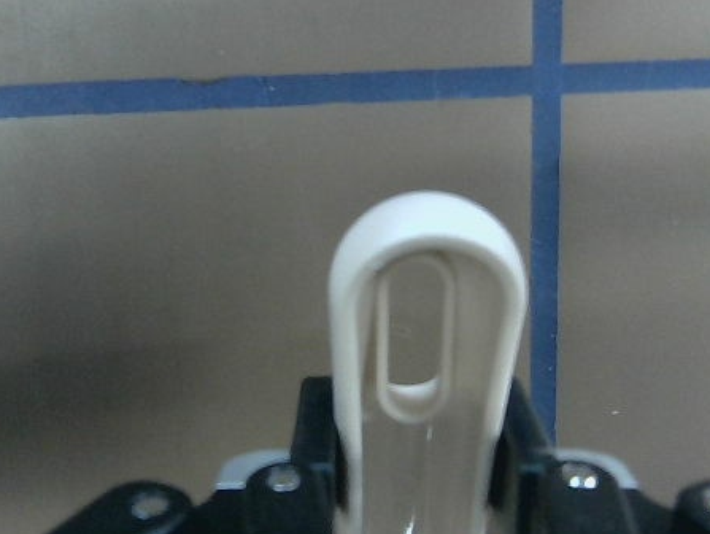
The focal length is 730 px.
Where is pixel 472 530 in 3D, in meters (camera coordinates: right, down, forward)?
(0.024, 0.054, 0.152)

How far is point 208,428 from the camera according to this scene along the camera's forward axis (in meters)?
0.250

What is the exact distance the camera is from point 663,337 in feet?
0.853

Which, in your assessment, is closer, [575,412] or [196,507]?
[196,507]

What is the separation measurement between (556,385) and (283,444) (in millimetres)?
97

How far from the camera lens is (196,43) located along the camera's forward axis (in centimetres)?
22.7

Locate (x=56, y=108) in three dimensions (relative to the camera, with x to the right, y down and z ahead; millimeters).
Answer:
(-92, -49, 226)

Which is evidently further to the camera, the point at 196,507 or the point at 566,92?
the point at 566,92

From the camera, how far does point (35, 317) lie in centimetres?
23.8

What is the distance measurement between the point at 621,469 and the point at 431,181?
0.142 m

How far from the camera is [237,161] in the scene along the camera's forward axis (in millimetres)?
235

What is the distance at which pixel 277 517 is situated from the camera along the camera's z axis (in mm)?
98

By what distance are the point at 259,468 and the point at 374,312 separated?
1.35 inches

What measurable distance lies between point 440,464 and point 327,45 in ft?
0.456

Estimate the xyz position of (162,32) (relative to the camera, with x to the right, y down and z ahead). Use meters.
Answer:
(-0.060, -0.073, 0.226)

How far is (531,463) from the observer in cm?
12.2

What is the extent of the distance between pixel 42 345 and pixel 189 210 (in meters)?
0.066

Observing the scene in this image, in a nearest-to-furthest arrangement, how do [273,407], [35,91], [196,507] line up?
[196,507] → [35,91] → [273,407]

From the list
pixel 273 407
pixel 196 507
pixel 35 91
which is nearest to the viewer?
pixel 196 507

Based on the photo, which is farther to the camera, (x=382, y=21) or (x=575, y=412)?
(x=575, y=412)

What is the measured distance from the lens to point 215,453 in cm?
25.2

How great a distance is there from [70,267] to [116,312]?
0.020 metres

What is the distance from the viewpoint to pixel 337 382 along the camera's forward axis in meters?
0.130
